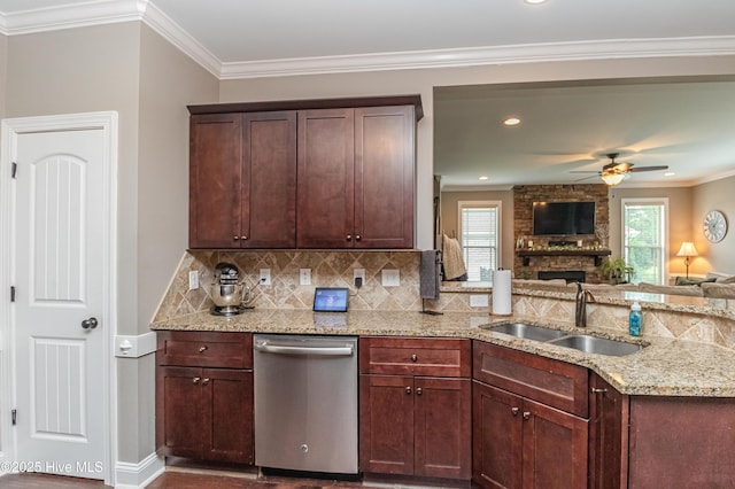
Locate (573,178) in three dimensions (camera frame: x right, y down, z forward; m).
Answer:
(3.98, -1.28, 7.86)

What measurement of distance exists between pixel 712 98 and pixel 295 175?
3945 mm

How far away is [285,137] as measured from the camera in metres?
2.66

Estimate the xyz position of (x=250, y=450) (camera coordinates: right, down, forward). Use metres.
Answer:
(-0.68, 1.21, 2.38)

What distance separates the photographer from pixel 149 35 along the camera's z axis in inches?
92.7

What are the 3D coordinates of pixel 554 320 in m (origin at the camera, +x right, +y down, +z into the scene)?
(1.16, 0.47, 2.53)

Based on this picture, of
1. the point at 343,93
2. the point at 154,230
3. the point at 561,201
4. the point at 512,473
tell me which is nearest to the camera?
the point at 512,473

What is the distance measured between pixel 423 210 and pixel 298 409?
4.93 feet

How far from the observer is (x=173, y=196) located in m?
2.59

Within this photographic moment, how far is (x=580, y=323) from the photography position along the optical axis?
234 centimetres

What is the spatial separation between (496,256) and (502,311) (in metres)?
6.46

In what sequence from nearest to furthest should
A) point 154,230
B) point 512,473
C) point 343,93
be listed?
point 512,473 → point 154,230 → point 343,93

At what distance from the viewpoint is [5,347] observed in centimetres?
240

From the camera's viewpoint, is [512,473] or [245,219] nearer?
[512,473]

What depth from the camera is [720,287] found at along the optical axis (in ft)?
14.0

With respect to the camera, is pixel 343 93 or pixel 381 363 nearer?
pixel 381 363

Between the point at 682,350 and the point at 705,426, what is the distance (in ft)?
1.75

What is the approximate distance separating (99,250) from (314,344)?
133 centimetres

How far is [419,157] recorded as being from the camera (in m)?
2.87

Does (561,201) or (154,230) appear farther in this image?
(561,201)

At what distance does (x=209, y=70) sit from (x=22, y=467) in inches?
110

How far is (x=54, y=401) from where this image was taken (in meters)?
2.37

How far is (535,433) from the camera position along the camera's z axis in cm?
193
